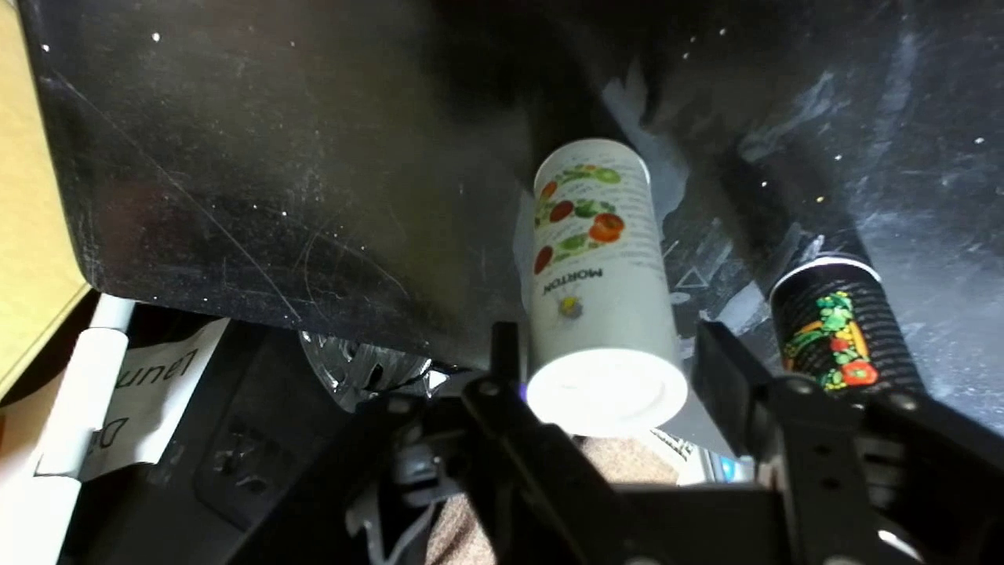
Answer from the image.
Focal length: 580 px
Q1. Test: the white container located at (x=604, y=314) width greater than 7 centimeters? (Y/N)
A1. N

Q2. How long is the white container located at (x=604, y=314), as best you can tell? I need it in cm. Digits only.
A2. 9

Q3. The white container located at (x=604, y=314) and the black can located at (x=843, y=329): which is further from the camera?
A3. black can

